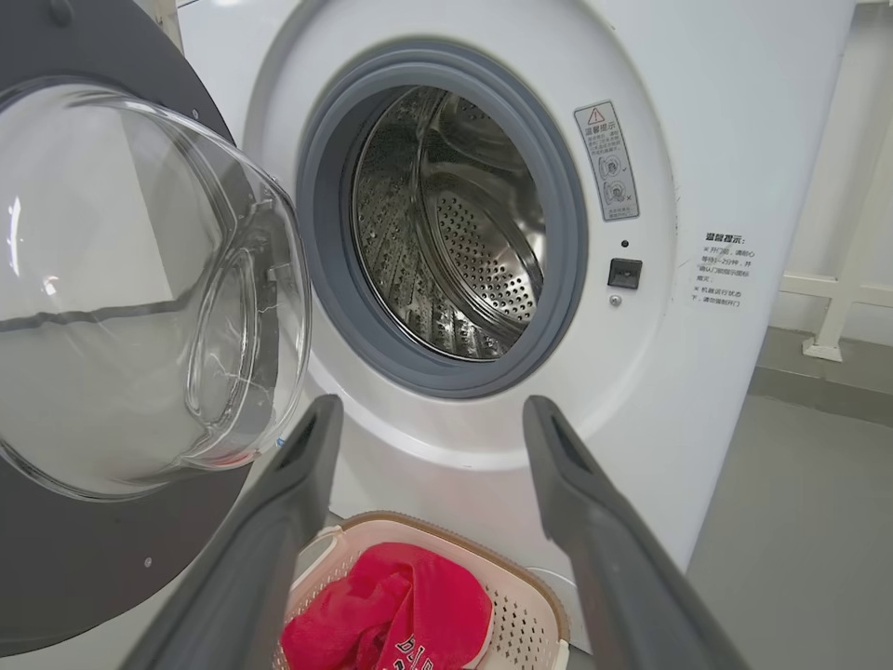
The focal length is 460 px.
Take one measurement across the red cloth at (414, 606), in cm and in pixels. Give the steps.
Actual span ≈ 18.4 cm
Edges: (309, 606), (491, 606)
Apparent span = 491 − 309 = 182 px
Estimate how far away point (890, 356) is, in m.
0.911
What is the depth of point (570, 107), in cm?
31.4
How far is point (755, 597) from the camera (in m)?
0.554
